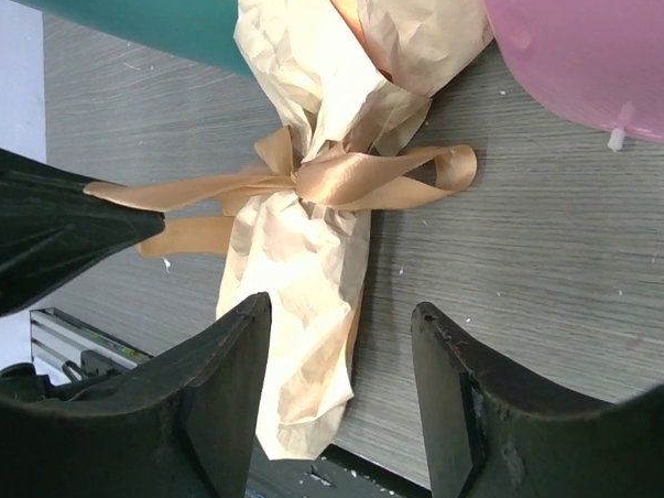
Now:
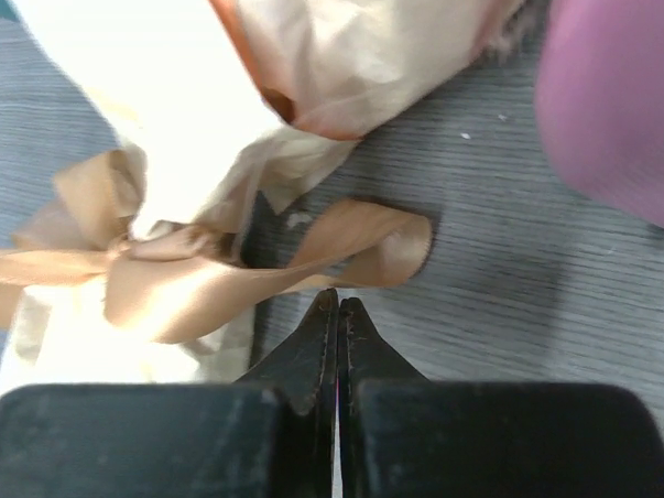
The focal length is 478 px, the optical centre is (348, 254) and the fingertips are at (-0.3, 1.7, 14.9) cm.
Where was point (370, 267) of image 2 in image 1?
[445, 180]
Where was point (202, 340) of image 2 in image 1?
[341, 227]
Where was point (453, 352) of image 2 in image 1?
[507, 227]
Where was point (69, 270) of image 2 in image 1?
[272, 191]
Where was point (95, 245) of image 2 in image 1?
[282, 178]
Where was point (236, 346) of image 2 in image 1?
[361, 238]
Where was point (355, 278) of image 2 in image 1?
[437, 186]
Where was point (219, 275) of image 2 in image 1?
[362, 159]
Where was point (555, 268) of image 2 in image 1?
[564, 161]
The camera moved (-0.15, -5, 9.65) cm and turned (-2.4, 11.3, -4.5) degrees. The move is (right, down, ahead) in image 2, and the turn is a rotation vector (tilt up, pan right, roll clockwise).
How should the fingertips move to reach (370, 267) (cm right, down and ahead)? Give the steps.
Same point in image 1: (445, 180)
Lens distortion: small
With the camera's turn undone = (445, 180) rotated by (2.4, -11.3, 4.5) degrees = (356, 165)
Parallax in y = 165 - 267 = -102 px
Pixels from centre = 165 - 254 = -89 px
Depth = (focal length · move down - pixels from centre · move ahead) / parallax = (478 · (-5) - (-89) · 9.65) / (-102) = (-2390 - (-858.85)) / (-102) = -1531.15 / (-102) = 15.0 cm
Right of the camera = (x - centre x) · depth / focal length = (370 - 348) · 15.0 / 478 = 0.7 cm
Down from the camera = (y - centre y) · depth / focal length = (267 - 254) · 15.0 / 478 = 0.4 cm
Offset = (right, down, depth) - fingertips = (0.7, 0.4, 15.0) - (-0.3, 1.7, 14.9) = (1.0, -1.3, 0.1) cm
If I closed now, would that point be between the fingertips? maybe
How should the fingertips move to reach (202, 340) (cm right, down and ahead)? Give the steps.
Same point in image 1: (341, 227)
Lens distortion: small
With the camera's turn undone = (341, 227) rotated by (2.4, -11.3, 4.5) degrees = (248, 202)
Parallax in y = 202 - 340 = -138 px
Pixels from centre = 202 - 254 = -52 px
Depth = (focal length · move down - pixels from centre · move ahead) / parallax = (478 · (-5) - (-52) · 9.65) / (-138) = (-2390 - (-501.8)) / (-138) = -1888.2 / (-138) = 13.7 cm
Right of the camera = (x - centre x) · depth / focal length = (202 - 348) · 13.7 / 478 = -4.2 cm
Down from the camera = (y - centre y) · depth / focal length = (340 - 254) · 13.7 / 478 = 2.5 cm
Offset = (right, down, depth) - fingertips = (-4.2, 2.5, 13.7) - (-0.3, 1.7, 14.9) = (-3.9, 0.8, -1.2) cm
If I closed now, would that point be between the fingertips? maybe
